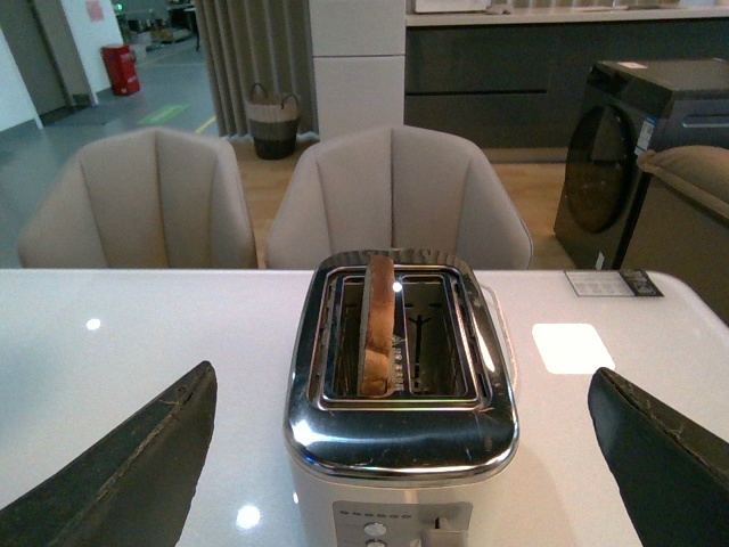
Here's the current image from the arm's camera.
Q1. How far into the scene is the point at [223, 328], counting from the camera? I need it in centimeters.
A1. Close to 66.9 centimeters.

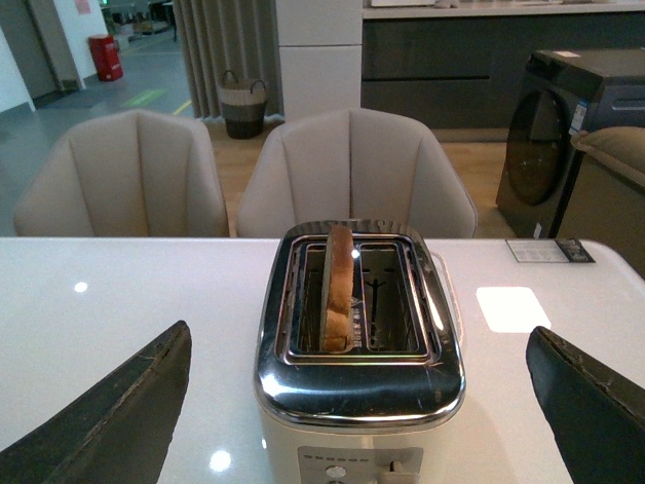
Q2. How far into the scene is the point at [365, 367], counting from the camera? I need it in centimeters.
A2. Close to 28.6 centimeters.

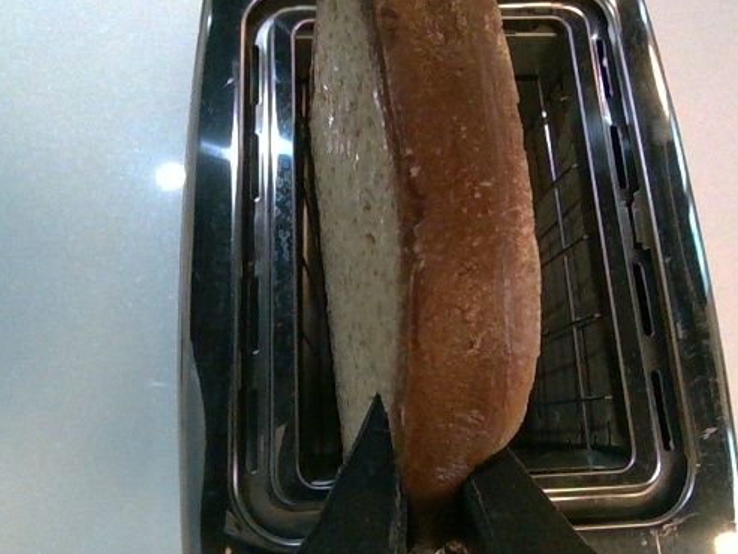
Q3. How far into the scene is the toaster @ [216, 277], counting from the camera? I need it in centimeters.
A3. Close to 16.7 centimeters.

